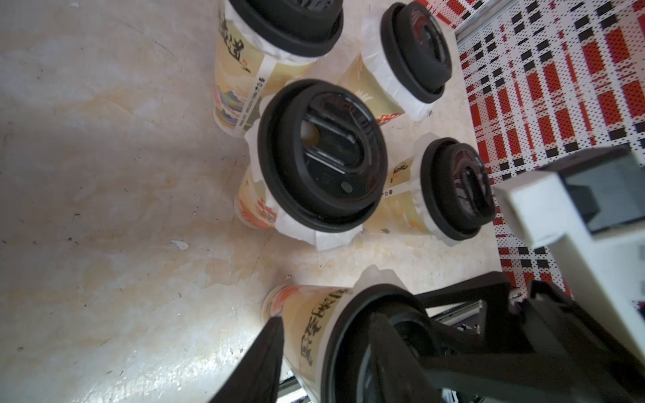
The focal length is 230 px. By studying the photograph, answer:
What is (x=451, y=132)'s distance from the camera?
57.2 centimetres

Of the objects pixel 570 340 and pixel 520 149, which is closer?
pixel 570 340

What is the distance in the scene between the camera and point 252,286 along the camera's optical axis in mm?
265

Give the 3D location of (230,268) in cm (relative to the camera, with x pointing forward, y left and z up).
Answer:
(25.7, 10.8, -7.4)

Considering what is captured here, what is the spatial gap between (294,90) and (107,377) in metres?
0.27

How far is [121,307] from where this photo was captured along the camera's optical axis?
8.05 inches

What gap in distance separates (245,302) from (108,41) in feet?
0.97

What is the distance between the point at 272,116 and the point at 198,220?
0.18 meters

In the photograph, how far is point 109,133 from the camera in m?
0.22

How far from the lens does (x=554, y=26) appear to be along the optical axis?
1.846ft

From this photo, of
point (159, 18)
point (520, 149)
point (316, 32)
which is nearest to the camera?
point (316, 32)

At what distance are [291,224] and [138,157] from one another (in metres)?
0.21

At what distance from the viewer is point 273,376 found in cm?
8.1

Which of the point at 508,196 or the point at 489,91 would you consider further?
the point at 489,91

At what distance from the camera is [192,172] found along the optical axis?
0.25 metres

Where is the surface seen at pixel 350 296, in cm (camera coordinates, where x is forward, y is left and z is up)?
(14.7, -1.6, -5.9)

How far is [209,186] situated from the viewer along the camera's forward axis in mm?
261
